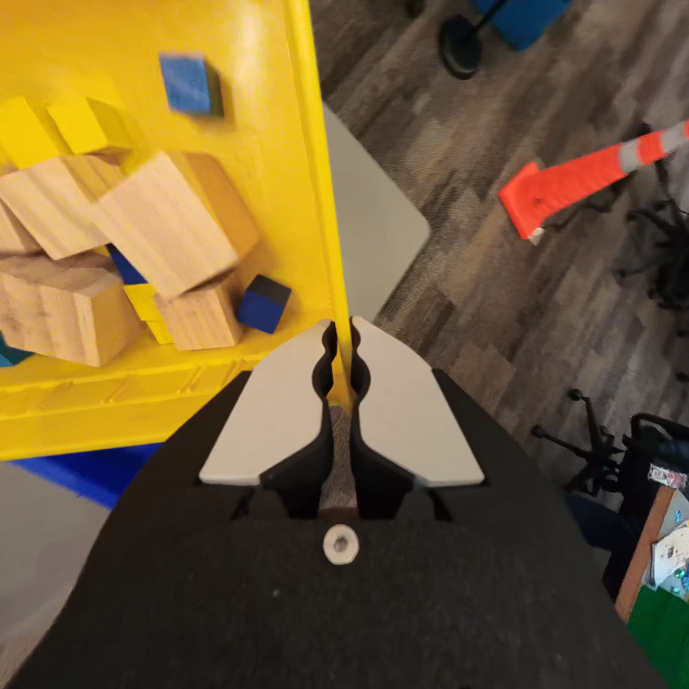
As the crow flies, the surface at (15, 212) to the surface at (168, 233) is 3 inches.
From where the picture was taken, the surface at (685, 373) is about 94 inches away.
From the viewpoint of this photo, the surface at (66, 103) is 5 inches away.
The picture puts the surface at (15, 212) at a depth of 5 inches.
